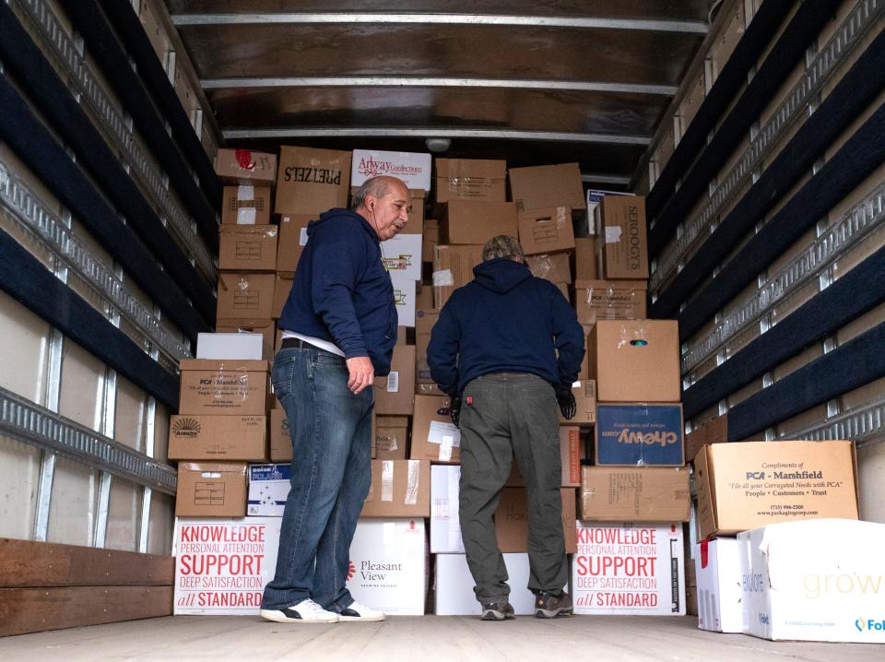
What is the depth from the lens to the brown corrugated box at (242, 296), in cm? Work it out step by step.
Edge pixels: (217, 296), (274, 296)
Actual size across the view ≈ 28.0 cm
Size in the image = 274 - 217 = 57 px
Focal length ≈ 1010 px
Distance = focal length * actual size / size in the image = 1010 * 28.0 / 57 = 496.1 cm
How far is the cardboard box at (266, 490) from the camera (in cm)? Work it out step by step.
Edge pixels: (269, 463), (269, 516)
Actual size across the view ≈ 23.4 cm
Size in the image = 516 - 463 = 53 px
Distance = focal length * actual size / size in the image = 1010 * 23.4 / 53 = 445.9 cm
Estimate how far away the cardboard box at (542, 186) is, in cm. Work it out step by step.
Edge pixels: (510, 192), (582, 185)
Actual size across the view ≈ 38.0 cm
Size in the image = sqrt((582 - 510)^2 + (192 - 185)^2) = 72 px
Distance = focal length * actual size / size in the image = 1010 * 38.0 / 72 = 533.1 cm
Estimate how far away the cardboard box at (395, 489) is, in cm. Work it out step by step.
Edge pixels: (361, 511), (430, 511)
Actual size across the view ≈ 29.9 cm
Size in the image = 430 - 361 = 69 px
Distance = focal length * actual size / size in the image = 1010 * 29.9 / 69 = 437.7 cm
